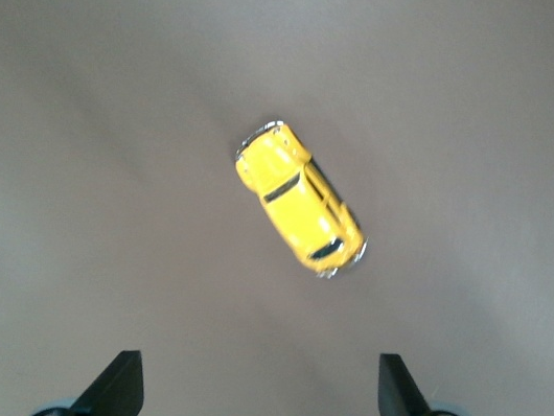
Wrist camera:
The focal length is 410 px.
Query: what sideways move puts the gripper in line with the yellow beetle car?
A. left 0.027m B. right 0.027m
Result: B
Query: How far forward, along the gripper's axis, is the yellow beetle car from the tips of the jaws?
A. 0.185m B. 0.102m C. 0.056m
Result: B
Query: Does pointing the jaws straight at the yellow beetle car require an upward or a downward shift in the gripper camera image?
A. down B. up
Result: B
